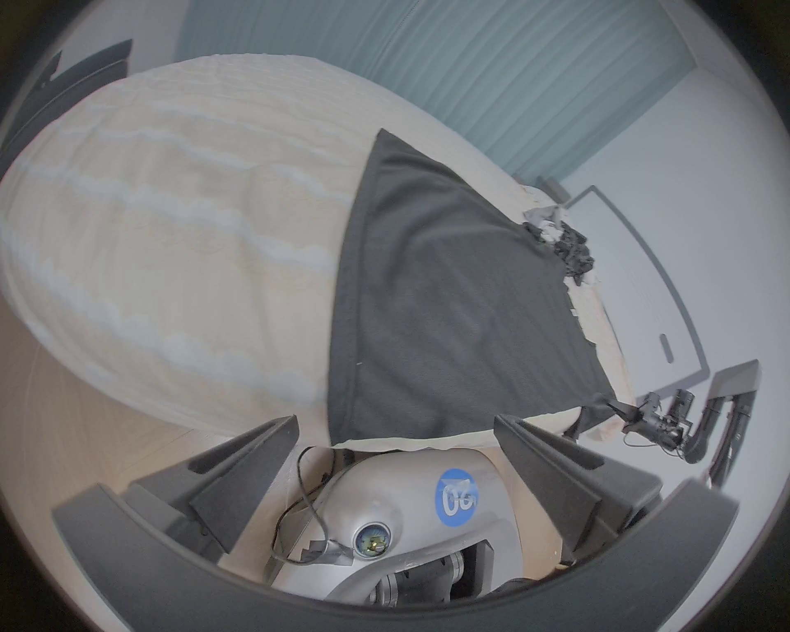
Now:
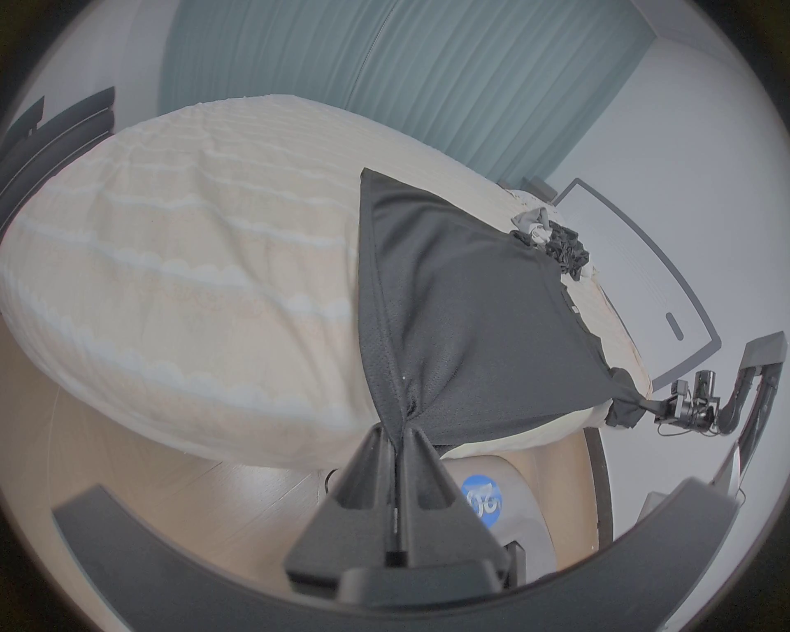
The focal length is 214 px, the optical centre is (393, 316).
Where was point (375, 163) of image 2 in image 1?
[392, 128]
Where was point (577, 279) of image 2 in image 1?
[578, 284]
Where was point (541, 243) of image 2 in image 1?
[550, 242]
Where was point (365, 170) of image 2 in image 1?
[382, 131]
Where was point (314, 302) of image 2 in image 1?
[300, 250]
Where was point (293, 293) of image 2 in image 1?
[277, 237]
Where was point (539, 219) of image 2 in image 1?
[551, 217]
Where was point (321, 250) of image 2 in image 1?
[318, 198]
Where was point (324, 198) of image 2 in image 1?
[331, 150]
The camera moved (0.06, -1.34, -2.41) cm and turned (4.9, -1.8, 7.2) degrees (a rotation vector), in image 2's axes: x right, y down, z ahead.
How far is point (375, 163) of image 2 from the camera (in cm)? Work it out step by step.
Match in image 1: (392, 128)
Lens distortion: too large to triangulate
Depth ≈ 41.9 cm
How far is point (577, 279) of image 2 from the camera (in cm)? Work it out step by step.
Match in image 1: (578, 284)
Lens distortion: too large to triangulate
Depth ≈ 70.9 cm
